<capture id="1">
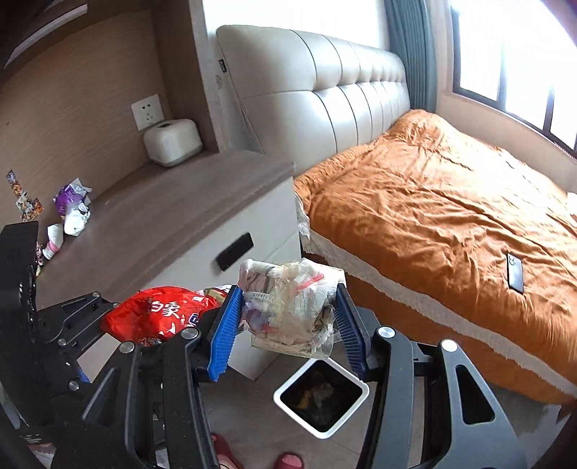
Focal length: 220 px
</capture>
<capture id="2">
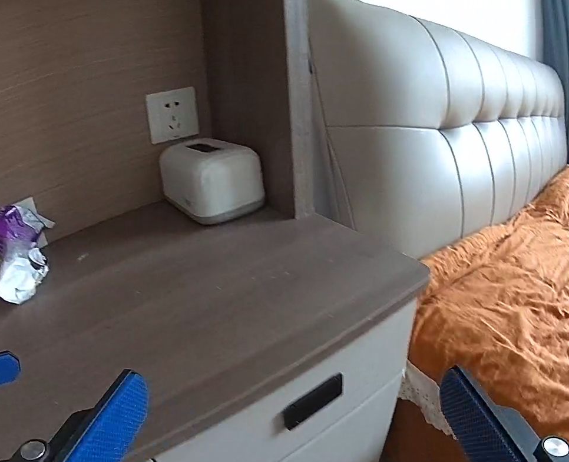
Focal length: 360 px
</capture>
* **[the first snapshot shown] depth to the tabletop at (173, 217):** 28.8 centimeters
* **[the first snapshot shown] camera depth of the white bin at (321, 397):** 49.4 centimeters
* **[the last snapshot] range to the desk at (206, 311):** 31.3 centimeters
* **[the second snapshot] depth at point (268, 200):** 50.9 centimeters
